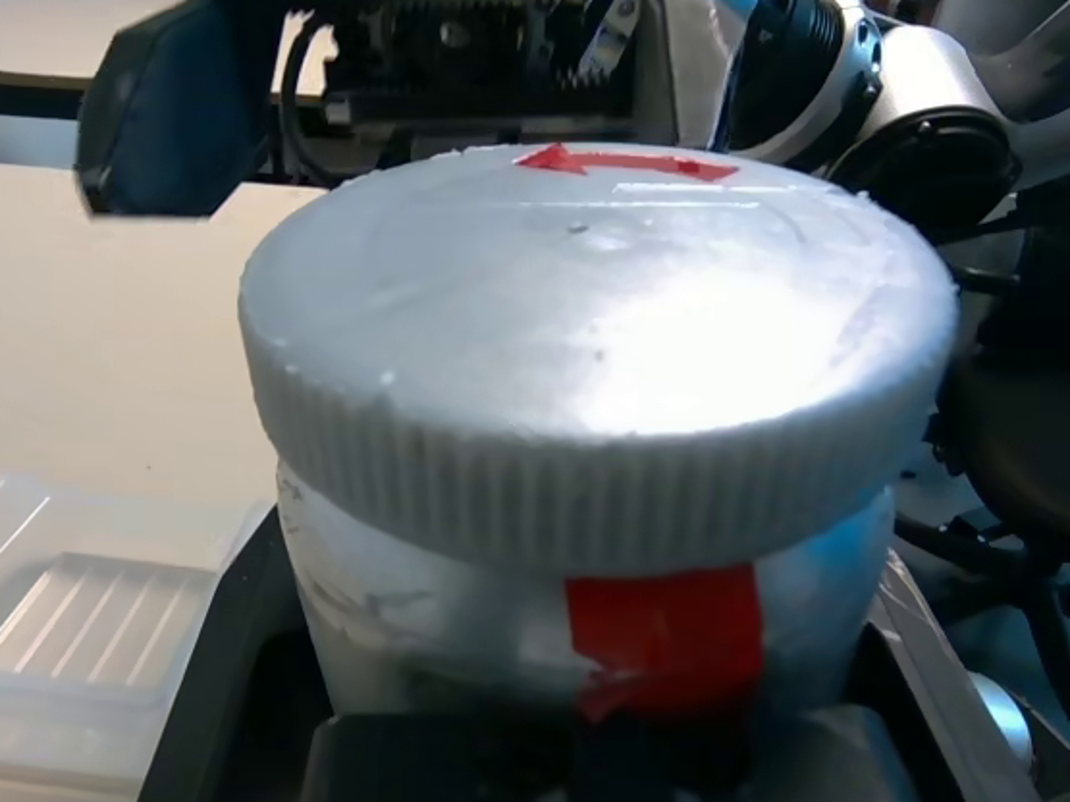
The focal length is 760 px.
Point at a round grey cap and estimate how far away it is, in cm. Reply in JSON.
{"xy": [606, 361], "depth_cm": 5.5}
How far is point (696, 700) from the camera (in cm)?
6.1
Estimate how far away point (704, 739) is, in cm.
6.1
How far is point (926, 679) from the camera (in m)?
0.074
